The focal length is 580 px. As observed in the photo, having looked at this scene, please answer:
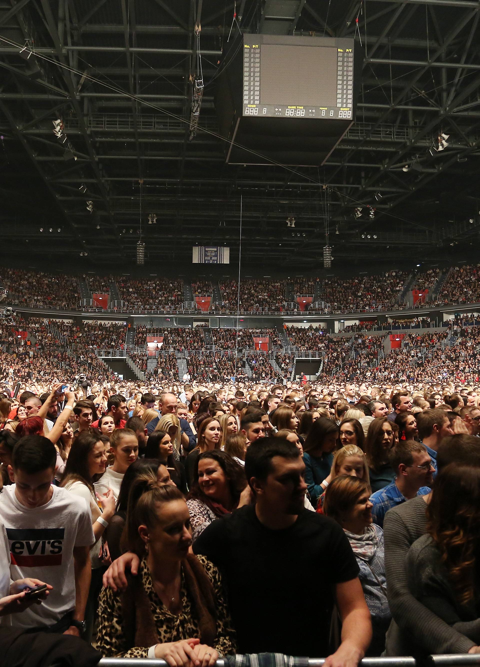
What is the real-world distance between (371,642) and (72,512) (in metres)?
1.63

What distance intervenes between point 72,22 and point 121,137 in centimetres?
618

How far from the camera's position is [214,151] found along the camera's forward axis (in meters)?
21.4

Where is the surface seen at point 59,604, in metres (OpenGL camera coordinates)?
(-0.84, -1.26, -2.69)

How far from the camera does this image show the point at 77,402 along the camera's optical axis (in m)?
6.65

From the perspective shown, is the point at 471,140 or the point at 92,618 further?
the point at 471,140

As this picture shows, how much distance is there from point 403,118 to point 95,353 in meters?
27.4

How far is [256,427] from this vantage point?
18.3 ft

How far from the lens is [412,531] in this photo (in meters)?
2.33

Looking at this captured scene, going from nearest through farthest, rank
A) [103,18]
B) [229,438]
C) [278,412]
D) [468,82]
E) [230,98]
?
1. [229,438]
2. [278,412]
3. [230,98]
4. [103,18]
5. [468,82]

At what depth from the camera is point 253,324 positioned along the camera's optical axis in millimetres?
45969

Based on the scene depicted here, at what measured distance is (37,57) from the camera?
579 inches

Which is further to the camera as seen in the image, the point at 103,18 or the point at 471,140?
the point at 471,140

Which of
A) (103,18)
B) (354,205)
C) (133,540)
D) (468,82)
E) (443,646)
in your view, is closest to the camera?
(443,646)

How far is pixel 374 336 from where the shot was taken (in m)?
41.8

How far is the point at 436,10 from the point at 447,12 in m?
0.27

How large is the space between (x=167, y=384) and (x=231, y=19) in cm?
1949

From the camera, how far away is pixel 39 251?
39844 millimetres

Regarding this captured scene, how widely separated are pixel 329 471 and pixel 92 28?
1294 centimetres

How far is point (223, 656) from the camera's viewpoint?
6.49ft

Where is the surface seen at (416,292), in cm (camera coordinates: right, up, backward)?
(1249, 287, -4075)

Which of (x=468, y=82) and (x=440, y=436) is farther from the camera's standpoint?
(x=468, y=82)

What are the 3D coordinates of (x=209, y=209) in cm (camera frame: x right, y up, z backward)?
(-159, 646, -2997)
